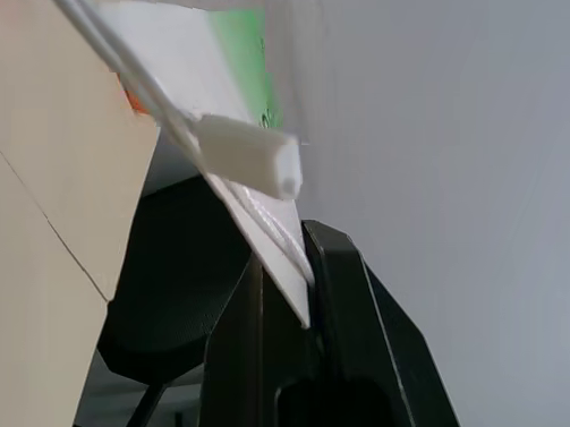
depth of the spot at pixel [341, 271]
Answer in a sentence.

From the lens, the spot at pixel [341, 271] is about 7.1cm away.

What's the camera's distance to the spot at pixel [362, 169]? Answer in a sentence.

In this image, the depth of the spot at pixel [362, 169] is roughly 80.2cm.

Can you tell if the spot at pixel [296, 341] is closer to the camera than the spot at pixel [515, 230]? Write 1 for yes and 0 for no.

1

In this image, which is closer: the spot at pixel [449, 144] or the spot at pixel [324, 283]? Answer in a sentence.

Checking the spot at pixel [449, 144] against the spot at pixel [324, 283], the one with less depth is the spot at pixel [324, 283].

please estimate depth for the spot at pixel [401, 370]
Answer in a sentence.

From where the picture was taken, the spot at pixel [401, 370] is about 6.2cm away.

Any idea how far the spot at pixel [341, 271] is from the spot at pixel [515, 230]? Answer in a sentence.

From the spot at pixel [341, 271] to the spot at pixel [515, 230] it is 87.5cm.

